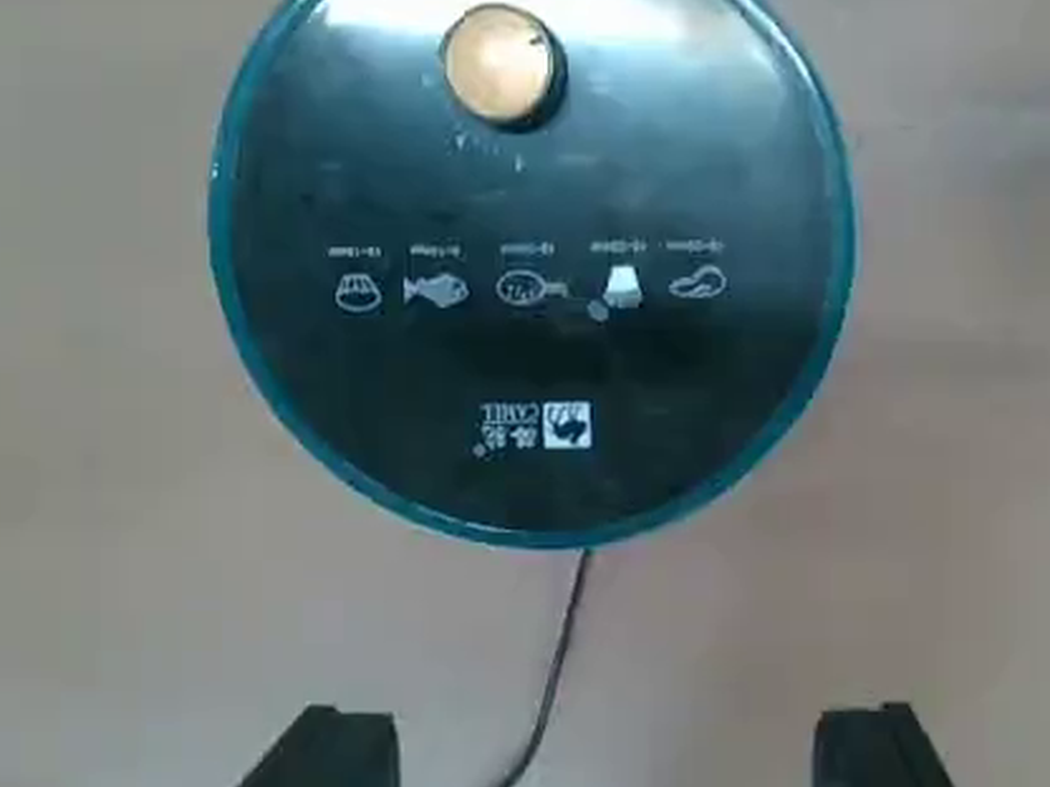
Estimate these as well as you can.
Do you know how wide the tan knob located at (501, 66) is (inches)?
1.4 in
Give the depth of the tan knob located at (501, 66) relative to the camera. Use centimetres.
28.2 cm
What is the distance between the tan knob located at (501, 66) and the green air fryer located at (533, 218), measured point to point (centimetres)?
4.8 cm
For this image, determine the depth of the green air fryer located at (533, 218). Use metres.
0.311 m
